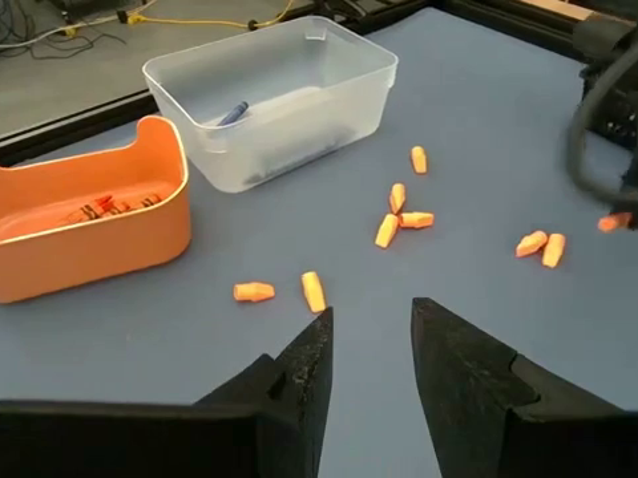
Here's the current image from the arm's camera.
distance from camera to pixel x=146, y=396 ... 9.1 inches
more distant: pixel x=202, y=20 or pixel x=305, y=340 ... pixel x=202, y=20
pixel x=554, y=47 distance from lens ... 20.3 inches
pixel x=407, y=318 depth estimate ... 10.5 inches
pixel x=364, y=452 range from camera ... 8.3 inches
